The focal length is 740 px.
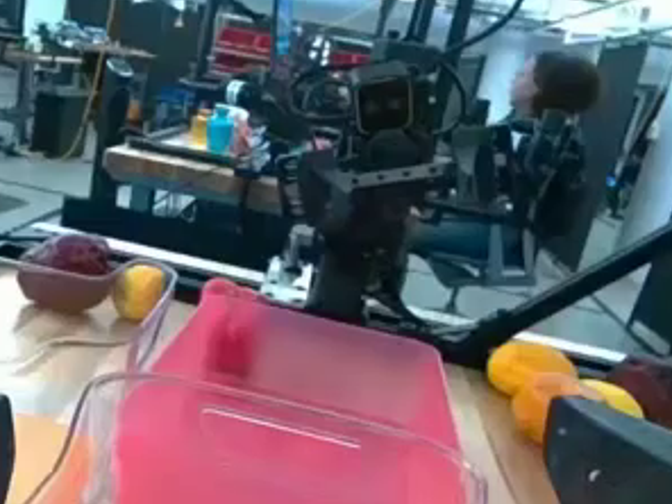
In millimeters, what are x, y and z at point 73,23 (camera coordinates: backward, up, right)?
(-4999, 1588, -1825)

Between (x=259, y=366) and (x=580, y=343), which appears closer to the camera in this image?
(x=259, y=366)

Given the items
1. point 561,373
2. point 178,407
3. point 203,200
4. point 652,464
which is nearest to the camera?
point 652,464

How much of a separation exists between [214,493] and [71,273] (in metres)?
0.362

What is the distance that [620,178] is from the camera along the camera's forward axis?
5676 mm

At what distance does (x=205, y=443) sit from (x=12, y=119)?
18.294ft

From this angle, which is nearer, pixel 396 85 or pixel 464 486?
pixel 464 486

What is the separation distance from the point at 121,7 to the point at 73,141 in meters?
1.080

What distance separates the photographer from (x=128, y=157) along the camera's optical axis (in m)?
1.791

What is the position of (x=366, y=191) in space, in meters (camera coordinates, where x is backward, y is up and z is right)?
(-0.604, 0.047, 0.022)

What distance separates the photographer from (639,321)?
490.5 cm

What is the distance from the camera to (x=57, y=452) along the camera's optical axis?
0.331 metres

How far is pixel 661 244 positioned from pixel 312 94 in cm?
35.8

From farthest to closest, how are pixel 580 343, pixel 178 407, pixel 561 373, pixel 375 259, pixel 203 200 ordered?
pixel 203 200 > pixel 580 343 > pixel 375 259 > pixel 561 373 > pixel 178 407

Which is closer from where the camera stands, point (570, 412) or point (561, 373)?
point (570, 412)

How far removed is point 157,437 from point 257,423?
4.8cm

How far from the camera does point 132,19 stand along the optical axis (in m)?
5.032

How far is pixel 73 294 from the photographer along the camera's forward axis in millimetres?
644

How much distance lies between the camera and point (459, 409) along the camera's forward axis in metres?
0.652

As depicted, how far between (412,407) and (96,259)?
310 mm

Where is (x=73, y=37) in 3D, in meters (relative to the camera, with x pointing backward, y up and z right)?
(-5.013, 1.499, -1.831)

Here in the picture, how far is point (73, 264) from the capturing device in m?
0.645

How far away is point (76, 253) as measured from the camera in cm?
64.9
